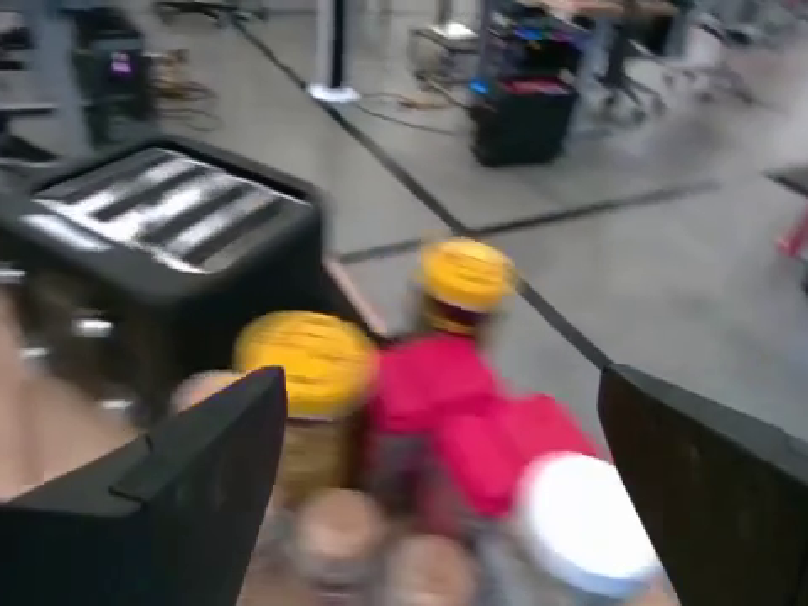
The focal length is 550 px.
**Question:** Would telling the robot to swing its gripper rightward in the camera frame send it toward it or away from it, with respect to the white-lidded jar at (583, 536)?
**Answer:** Toward it.

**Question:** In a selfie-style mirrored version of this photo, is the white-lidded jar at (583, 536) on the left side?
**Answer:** Yes.

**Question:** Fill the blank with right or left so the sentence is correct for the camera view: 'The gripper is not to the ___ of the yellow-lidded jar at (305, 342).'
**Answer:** Left.

